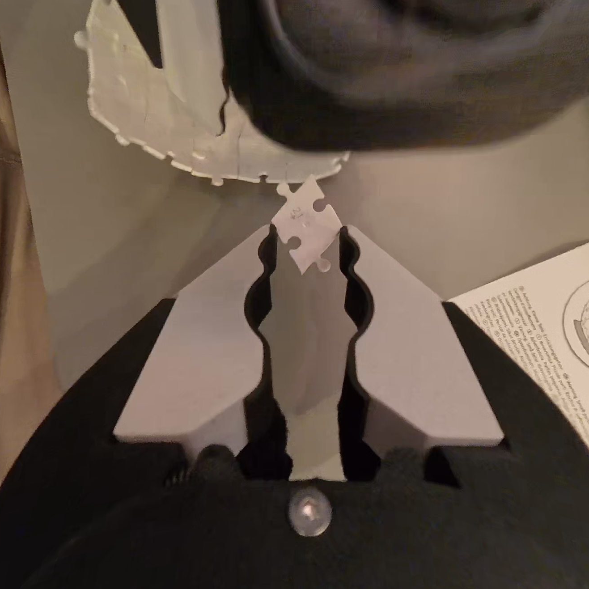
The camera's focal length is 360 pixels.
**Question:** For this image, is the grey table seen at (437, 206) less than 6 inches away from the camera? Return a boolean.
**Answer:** False

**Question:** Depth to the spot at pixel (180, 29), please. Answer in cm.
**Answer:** 11.1 centimetres.

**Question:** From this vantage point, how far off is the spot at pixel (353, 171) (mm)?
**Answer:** 198 millimetres.

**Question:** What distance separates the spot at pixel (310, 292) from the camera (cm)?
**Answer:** 19.8 centimetres.

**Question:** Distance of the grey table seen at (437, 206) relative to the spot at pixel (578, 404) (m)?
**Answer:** 0.124 metres.

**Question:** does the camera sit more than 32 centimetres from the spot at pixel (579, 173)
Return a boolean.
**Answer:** False

